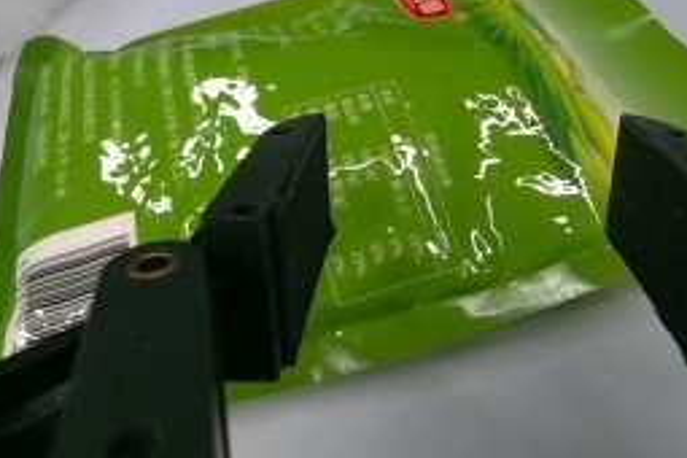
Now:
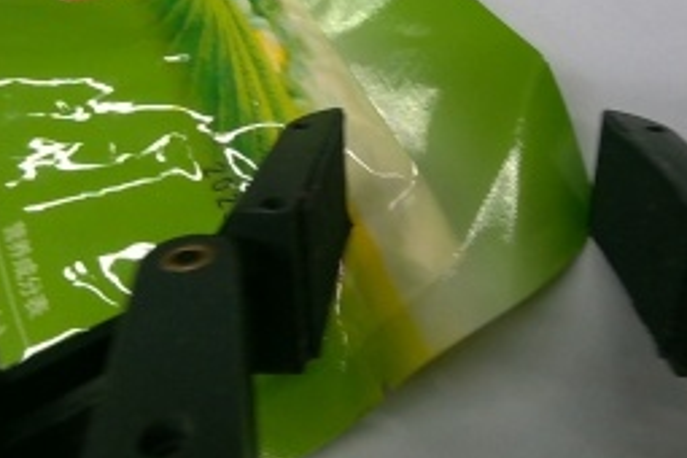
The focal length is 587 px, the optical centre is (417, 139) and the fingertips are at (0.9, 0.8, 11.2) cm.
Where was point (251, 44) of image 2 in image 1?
[550, 59]
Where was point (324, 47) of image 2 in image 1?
[591, 69]
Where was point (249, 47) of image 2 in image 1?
[549, 60]
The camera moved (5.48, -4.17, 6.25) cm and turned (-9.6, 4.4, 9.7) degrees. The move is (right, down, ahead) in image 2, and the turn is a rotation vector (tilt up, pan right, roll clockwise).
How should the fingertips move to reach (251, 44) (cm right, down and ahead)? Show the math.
In image 1: (550, 59)
Lens distortion: small
With the camera's turn undone = (550, 59) rotated by (9.6, -4.4, -9.7) degrees = (484, -61)
Parallax in x = 484 - 251 = 233 px
Pixels from centre = 484 - 417 = 67 px
Depth = (focal length · move right - pixels from centre · move ahead) / parallax = (587 · 5.48 - 67 · 6.25) / 233 = (3216.76 - 418.75) / 233 = 2798.01 / 233 = 12.0 cm
Right of the camera = (x - centre x) · depth / focal length = (251 - 417) · 12.0 / 587 = -3.4 cm
Down from the camera = (y - centre y) · depth / focal length = (44 - 139) · 12.0 / 587 = -1.9 cm
Offset = (right, down, depth) - fingertips = (-3.4, -1.9, 12.0) - (0.9, 0.8, 11.2) = (-4.3, -2.7, 0.8) cm
Between the fingers? no
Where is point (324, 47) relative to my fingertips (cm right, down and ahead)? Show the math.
In image 1: (591, 69)
Lens distortion: small
With the camera's turn undone = (591, 69) rotated by (9.6, -4.4, -9.7) degrees = (526, -57)
Parallax in x = 526 - 324 = 202 px
Pixels from centre = 526 - 417 = 109 px
Depth = (focal length · move right - pixels from centre · move ahead) / parallax = (587 · 5.48 - 109 · 6.25) / 202 = (3216.76 - 681.25) / 202 = 2535.51 / 202 = 12.6 cm
Right of the camera = (x - centre x) · depth / focal length = (324 - 417) · 12.6 / 587 = -2.0 cm
Down from the camera = (y - centre y) · depth / focal length = (47 - 139) · 12.6 / 587 = -2.0 cm
Offset = (right, down, depth) - fingertips = (-2.0, -2.0, 12.6) - (0.9, 0.8, 11.2) = (-2.9, -2.8, 1.4) cm
Between the fingers? no
